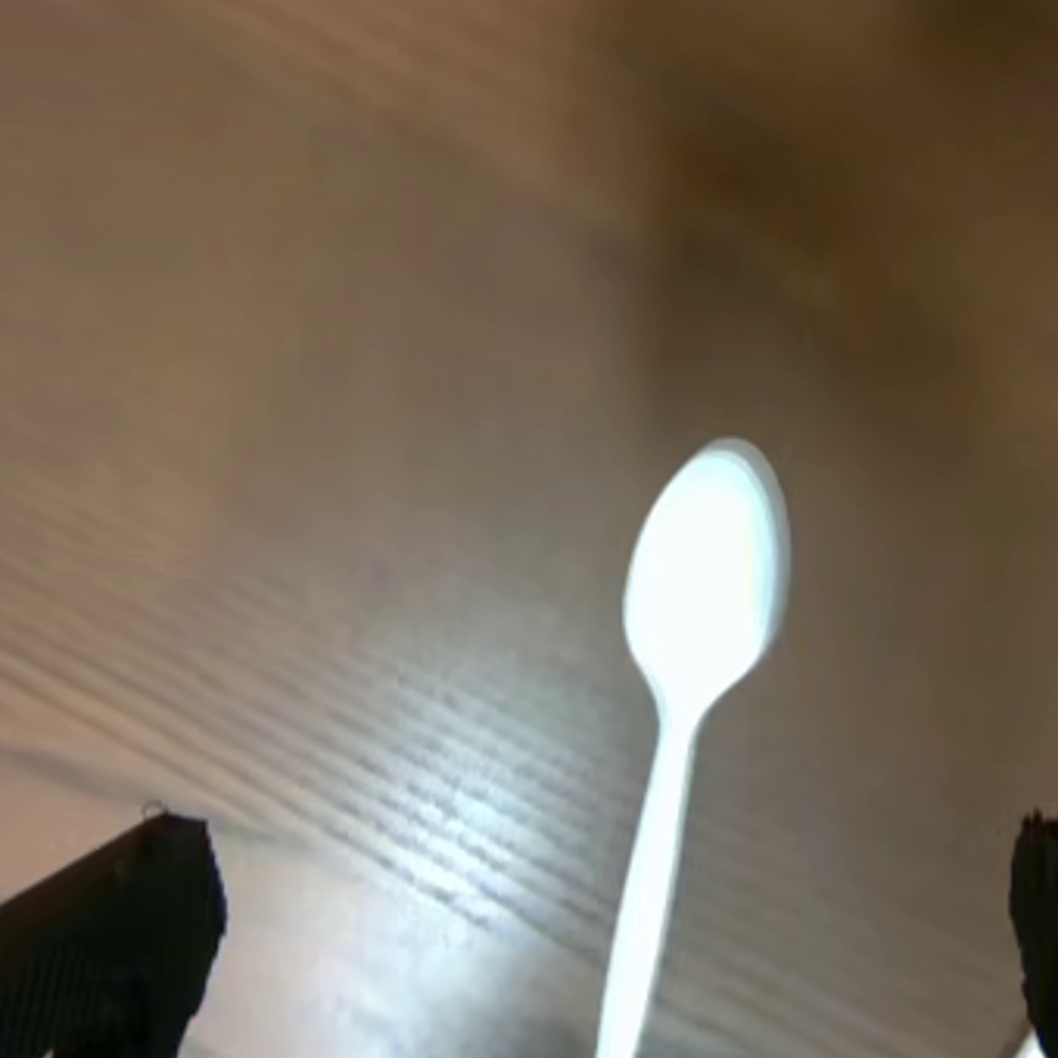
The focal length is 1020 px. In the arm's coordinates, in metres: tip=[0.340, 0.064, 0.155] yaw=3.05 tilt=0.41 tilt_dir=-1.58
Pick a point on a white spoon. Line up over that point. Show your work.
White spoon: pixel (711, 558)
Going straight down, the gripper lands at: (625, 618)
Gap right in the image ≈ 0.022 m
Gap up in the image ≈ 0.016 m
Image right, in the arm's axes = (cos(yaw), sin(yaw)) = (cos(3.05), sin(3.05)) = (-0.996, 0.091)
Image up, in the arm's axes = (-sin(yaw), cos(yaw)) = (-0.091, -0.996)
Move = gap right × image right + gap up × image up = 0.022 × (-0.996, 0.091) + 0.016 × (-0.091, -0.996) = (-0.023, -0.014) m
New position = tip + move = (0.340, 0.064) + (-0.023, -0.014) = (0.317, 0.050) m
Distance to move = √((-0.023)² + (-0.014)²) = 0.027 m
Lined up to begin with (within 0.02 m)? 0.027 ≥ 0.02, so no
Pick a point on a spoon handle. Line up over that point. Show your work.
Spoon handle: pixel (655, 851)
Going straight down, the gripper lands at: (625, 618)
Gap right in the image ≈ 0.009 m
Gap up in the image ≈ -0.060 m
Image right, in the arm's axes = (cos(yaw), sin(yaw)) = (cos(3.05), sin(3.05)) = (-0.996, 0.091)
Image up, in the arm's axes = (-sin(yaw), cos(yaw)) = (-0.091, -0.996)
Move = gap right × image right + gap up × image up = 0.009 × (-0.996, 0.091) + (-0.060) × (-0.091, -0.996) = (-0.004, 0.061) m
New position = tip + move = (0.340, 0.064) + (-0.004, 0.061) = (0.336, 0.125) m
Distance to move = √((-0.004)² + 0.061²) = 0.061 m
Lined up to begin with (within 0.02 m)? 0.061 ≥ 0.02, so no
